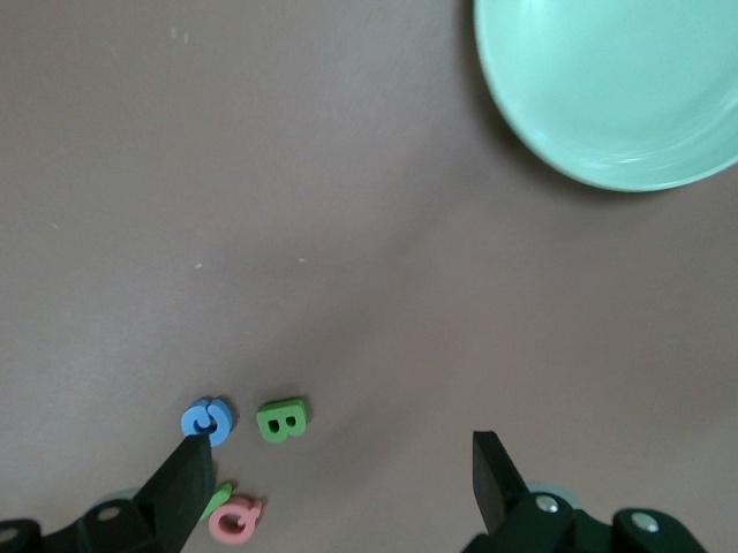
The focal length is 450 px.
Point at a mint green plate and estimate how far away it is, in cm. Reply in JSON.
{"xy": [618, 89], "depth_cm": 26.2}
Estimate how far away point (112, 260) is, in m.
0.274
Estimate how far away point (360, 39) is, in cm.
25.3
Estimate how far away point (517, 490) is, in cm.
11.3
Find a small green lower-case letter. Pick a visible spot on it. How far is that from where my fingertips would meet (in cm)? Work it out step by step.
Where the fingertips would meet: at (342, 440), depth: about 16.4 cm
Small green lower-case letter: at (283, 419), depth: about 29.5 cm
Forward = object depth - fingertip depth = 29.5 - 16.4 = 13.1 cm
Right of the fingertips: about -4.8 cm
Down from the fingertips: about 3.4 cm
Distance = sqrt(forward^2 + right^2 + down^2) = sqrt(13.1^2 + (-4.8)^2 + 3.4^2) = 14.4 cm
